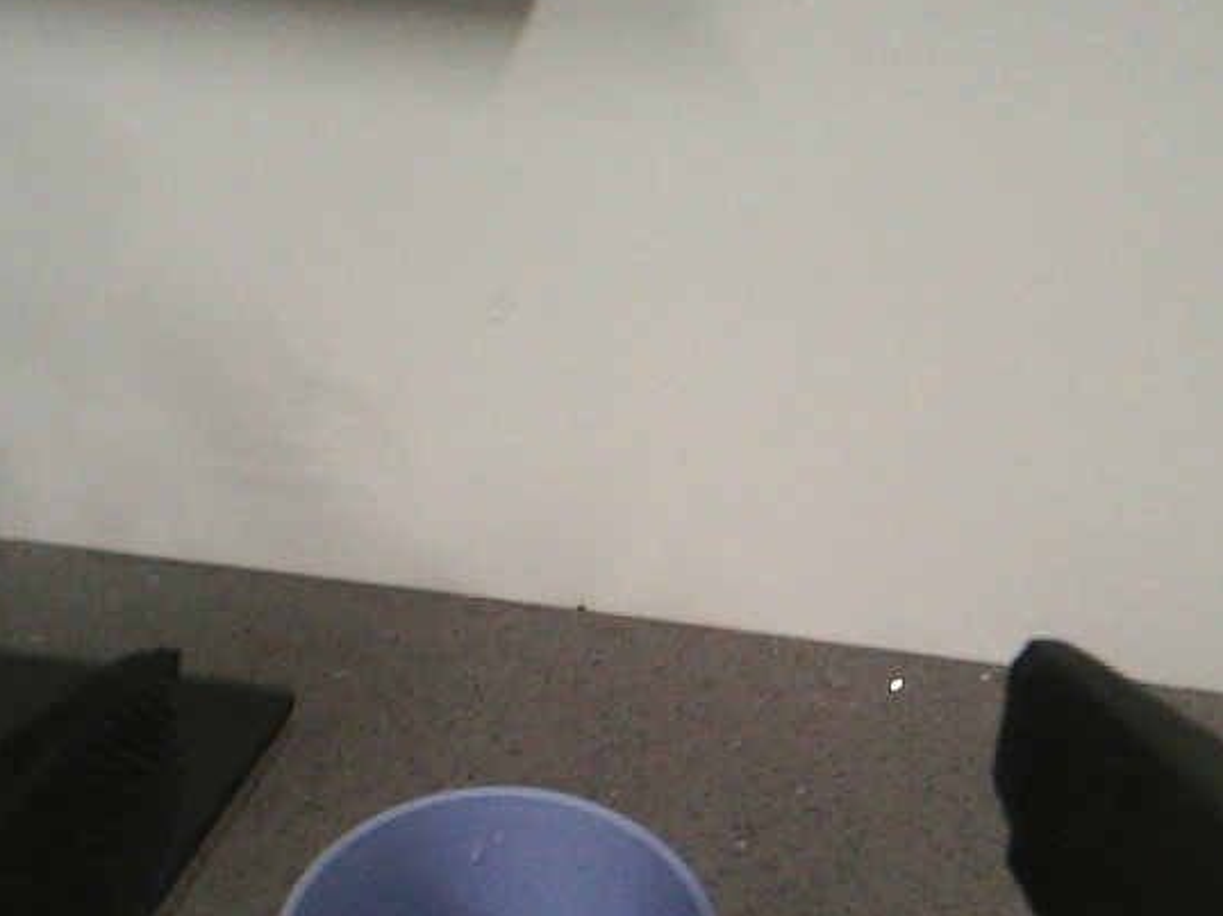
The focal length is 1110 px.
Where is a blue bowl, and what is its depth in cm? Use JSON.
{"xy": [467, 889], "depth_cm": 25.2}
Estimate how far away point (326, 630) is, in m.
0.502
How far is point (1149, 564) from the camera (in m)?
0.528
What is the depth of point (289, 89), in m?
0.481
